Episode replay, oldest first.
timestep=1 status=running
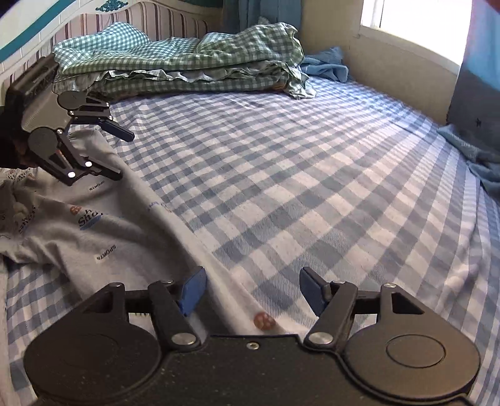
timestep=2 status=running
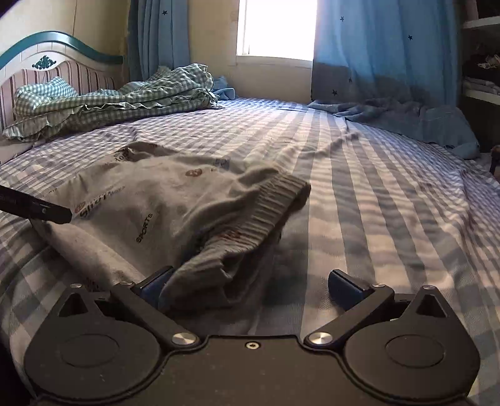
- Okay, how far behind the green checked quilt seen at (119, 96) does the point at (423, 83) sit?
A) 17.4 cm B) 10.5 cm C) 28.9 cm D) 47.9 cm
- C)
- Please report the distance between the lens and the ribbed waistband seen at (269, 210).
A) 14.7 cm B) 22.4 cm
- A)
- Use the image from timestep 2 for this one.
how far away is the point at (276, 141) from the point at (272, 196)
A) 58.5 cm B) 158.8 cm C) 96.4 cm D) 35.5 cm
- D)
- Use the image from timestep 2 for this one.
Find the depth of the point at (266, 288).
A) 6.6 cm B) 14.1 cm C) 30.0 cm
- B)
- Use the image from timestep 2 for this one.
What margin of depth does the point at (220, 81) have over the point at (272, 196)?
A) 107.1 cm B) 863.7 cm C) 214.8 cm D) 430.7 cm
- A)
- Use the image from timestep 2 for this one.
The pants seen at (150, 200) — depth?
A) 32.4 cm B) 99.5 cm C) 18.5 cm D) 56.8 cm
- C)
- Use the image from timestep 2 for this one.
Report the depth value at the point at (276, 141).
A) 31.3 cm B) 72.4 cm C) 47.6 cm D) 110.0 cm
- C)
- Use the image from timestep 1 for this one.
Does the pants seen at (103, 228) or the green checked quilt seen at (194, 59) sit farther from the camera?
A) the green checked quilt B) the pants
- A)
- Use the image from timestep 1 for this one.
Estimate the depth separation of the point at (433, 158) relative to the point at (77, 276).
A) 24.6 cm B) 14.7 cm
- A)
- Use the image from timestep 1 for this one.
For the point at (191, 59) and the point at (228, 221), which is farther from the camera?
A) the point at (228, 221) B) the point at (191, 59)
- B)
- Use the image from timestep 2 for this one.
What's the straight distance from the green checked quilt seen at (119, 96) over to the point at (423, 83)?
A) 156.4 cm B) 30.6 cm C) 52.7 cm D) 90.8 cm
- A)
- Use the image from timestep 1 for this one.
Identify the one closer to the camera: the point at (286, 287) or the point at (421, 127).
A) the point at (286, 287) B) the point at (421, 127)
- A)
